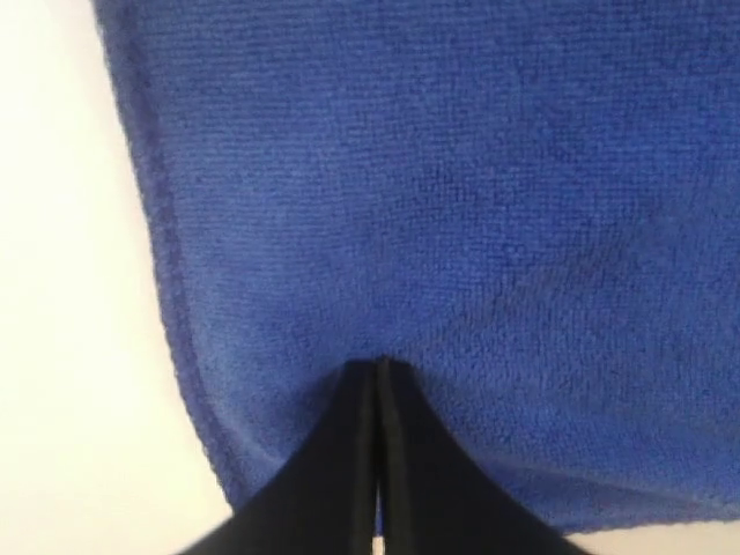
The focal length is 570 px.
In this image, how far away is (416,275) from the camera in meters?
0.108

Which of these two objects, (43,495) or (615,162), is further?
(43,495)

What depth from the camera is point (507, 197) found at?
0.331 feet

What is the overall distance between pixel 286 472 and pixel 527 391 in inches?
2.33

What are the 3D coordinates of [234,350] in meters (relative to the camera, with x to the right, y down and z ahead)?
(-0.027, 0.020, 0.116)

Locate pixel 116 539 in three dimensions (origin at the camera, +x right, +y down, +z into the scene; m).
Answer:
(-0.070, 0.080, 0.159)

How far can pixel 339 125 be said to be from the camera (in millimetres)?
97

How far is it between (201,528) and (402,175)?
0.385ft

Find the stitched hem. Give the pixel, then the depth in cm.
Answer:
(163, 290), 11.5 cm

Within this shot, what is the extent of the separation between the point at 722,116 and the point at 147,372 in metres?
0.126

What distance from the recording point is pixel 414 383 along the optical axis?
10.3 centimetres

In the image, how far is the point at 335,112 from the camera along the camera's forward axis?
0.315 feet

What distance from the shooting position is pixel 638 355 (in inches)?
4.47

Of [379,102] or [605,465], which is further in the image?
[605,465]

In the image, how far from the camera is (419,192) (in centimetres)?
10.1

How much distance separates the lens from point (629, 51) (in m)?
0.092
